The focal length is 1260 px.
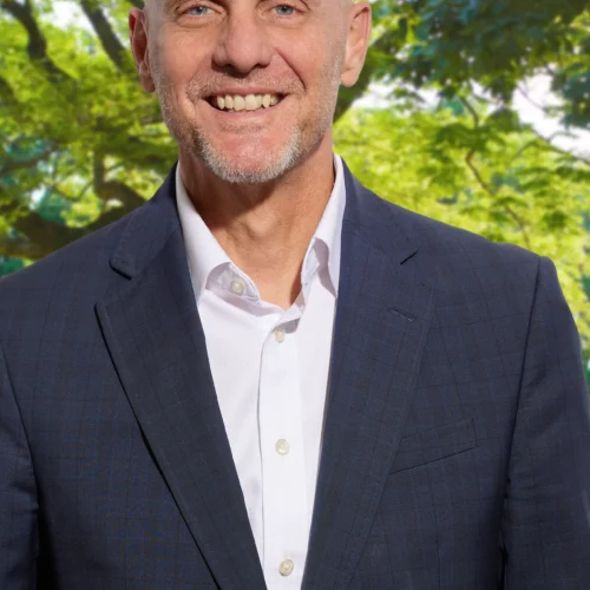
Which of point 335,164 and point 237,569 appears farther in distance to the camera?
point 335,164

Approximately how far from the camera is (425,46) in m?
9.37

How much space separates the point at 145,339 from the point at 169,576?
0.35 meters

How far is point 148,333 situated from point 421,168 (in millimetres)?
9658

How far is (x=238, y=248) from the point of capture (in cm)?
194

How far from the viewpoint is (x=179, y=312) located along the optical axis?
1.87 m

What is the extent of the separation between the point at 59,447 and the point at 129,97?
34.1ft

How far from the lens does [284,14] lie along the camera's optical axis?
187 cm

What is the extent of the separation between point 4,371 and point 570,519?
0.83m

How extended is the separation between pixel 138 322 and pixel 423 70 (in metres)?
7.76

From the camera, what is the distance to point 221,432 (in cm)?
177

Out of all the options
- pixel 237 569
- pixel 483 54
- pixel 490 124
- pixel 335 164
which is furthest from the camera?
pixel 490 124

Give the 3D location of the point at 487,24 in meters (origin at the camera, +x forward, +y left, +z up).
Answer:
(8.61, -1.32, 1.85)

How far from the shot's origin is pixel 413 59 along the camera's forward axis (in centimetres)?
919

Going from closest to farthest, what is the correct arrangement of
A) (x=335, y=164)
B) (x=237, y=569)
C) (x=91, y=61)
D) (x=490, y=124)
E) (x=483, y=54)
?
(x=237, y=569) → (x=335, y=164) → (x=483, y=54) → (x=490, y=124) → (x=91, y=61)

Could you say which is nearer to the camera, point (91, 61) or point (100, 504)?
point (100, 504)

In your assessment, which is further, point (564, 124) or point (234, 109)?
point (564, 124)

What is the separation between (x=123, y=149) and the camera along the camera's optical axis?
1158cm

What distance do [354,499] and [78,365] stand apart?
0.45 meters

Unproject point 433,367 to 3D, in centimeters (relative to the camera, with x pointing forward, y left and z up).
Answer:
(186, -20, -11)

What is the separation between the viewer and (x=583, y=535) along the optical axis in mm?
1786

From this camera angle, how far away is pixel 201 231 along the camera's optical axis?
1.94 metres

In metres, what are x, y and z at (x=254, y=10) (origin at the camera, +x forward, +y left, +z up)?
(1.84, 0.06, 0.42)
